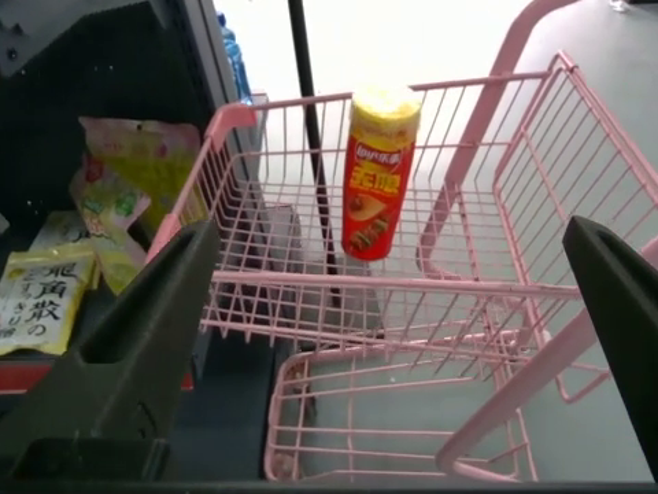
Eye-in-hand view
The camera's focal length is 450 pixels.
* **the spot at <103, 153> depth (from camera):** 616 mm
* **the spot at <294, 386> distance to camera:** 981 mm
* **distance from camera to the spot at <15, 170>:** 695 mm
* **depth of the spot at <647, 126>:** 1762 mm
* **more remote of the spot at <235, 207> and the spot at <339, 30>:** the spot at <339, 30>
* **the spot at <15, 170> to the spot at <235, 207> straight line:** 362 mm
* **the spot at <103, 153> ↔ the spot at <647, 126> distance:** 2010 mm
